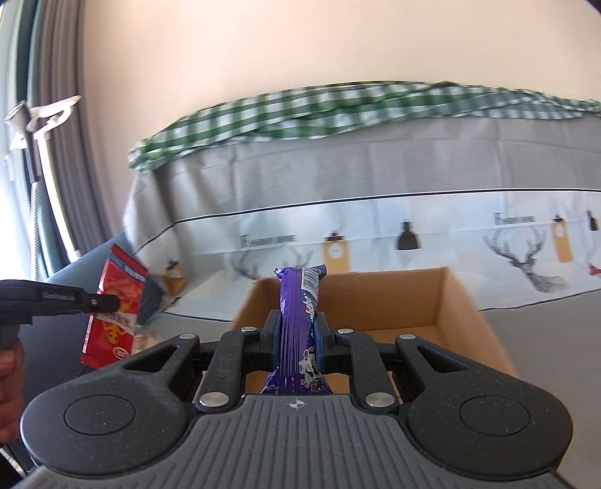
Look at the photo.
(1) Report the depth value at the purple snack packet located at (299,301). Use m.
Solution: 0.132 meters.
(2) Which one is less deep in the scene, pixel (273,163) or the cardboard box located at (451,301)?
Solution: The nearer one is the cardboard box located at (451,301).
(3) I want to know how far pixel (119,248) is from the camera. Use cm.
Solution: About 27.0 centimeters.
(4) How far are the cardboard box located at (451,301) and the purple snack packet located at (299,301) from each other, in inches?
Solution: Just about 12.0 inches.
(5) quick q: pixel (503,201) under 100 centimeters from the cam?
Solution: Yep.
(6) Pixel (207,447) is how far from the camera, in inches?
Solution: Its depth is about 1.6 inches.
